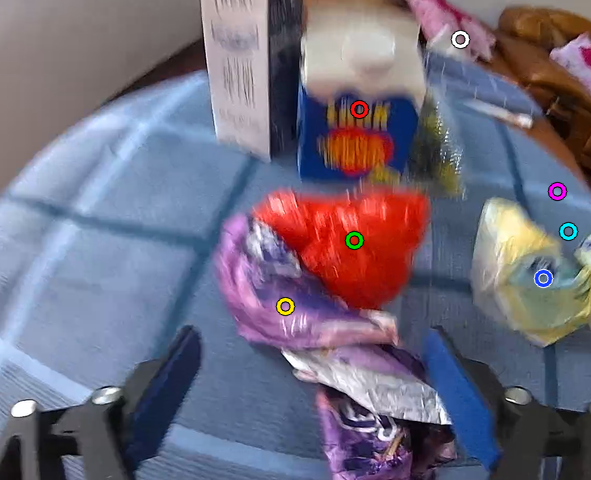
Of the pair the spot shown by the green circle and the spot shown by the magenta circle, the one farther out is the spot shown by the magenta circle.
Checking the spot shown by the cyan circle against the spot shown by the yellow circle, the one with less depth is the spot shown by the yellow circle.
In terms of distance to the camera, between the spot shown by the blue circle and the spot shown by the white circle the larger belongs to the spot shown by the white circle.
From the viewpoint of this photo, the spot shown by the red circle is 17.7 cm away.
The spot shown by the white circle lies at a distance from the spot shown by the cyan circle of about 113.4 cm.
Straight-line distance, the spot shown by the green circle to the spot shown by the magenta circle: 22.8 cm.
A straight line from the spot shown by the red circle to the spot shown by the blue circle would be 13.9 cm long.
